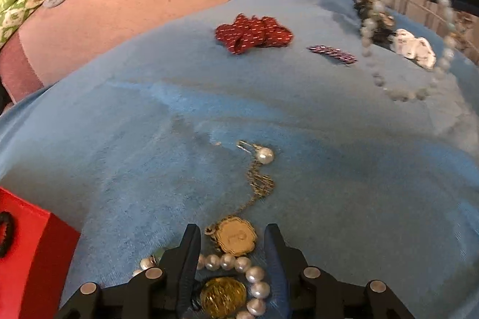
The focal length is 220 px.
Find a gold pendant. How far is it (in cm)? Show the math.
Position in the image: (235, 235)
Endpoints: (219, 249), (249, 222)
Size in the image = √((249 − 219)² + (249 − 222)²) = 40 px
Actual size ≈ 2.3 cm
Depth = focal length × actual size ÷ size in the image = 220 × 2.3 ÷ 40 = 12.6 cm
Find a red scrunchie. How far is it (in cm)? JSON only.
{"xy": [253, 33], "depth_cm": 22.9}
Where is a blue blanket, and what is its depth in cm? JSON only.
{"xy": [361, 166], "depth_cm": 14.5}
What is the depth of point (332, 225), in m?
0.126
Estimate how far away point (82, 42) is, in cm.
33.3
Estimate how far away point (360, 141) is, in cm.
15.7
